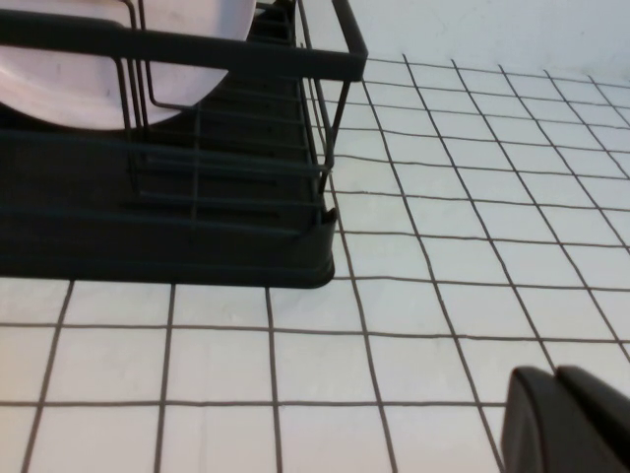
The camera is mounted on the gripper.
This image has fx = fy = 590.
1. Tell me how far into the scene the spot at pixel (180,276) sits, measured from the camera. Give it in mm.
About 292 mm.
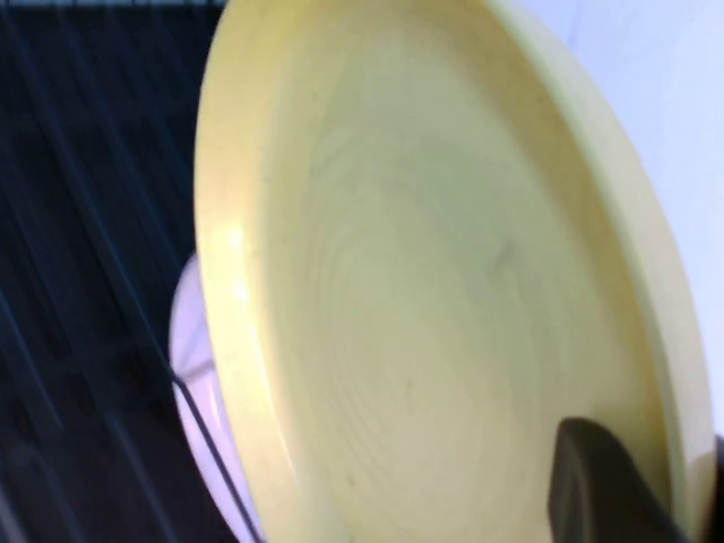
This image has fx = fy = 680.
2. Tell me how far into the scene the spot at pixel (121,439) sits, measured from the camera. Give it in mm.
About 359 mm.
